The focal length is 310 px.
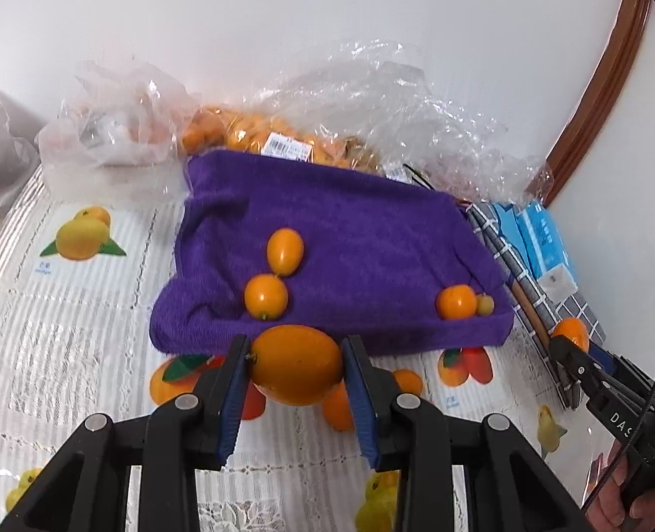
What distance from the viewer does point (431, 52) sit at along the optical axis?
38.5 centimetres

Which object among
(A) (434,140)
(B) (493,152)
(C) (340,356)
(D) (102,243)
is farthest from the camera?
(B) (493,152)

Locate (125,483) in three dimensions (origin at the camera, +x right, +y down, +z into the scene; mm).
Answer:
(-53, 60, 54)

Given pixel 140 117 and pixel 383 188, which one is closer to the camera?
pixel 140 117

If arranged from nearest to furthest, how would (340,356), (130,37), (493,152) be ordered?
1. (340,356)
2. (130,37)
3. (493,152)

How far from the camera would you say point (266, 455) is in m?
0.175

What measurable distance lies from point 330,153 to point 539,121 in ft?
1.702

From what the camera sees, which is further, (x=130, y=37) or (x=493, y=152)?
(x=493, y=152)

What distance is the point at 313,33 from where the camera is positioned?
0.341 metres

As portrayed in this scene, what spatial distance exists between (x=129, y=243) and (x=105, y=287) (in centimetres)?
4.9

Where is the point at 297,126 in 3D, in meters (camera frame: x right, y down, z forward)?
(-0.037, -0.189, 0.388)

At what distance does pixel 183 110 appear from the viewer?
300 millimetres

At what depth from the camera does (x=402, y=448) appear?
6.8 centimetres

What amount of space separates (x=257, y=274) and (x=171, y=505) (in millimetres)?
221

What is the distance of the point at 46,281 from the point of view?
0.176 metres

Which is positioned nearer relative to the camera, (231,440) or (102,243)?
(231,440)

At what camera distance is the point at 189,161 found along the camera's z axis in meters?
0.324

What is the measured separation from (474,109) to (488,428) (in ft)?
1.895

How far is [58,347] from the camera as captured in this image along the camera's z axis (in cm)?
15.5

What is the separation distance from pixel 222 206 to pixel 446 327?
224 millimetres

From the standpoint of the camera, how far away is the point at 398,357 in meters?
0.263

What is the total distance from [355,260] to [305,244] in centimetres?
5.4

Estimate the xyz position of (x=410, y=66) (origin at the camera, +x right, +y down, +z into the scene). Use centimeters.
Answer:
(13.8, -31.1, 40.0)
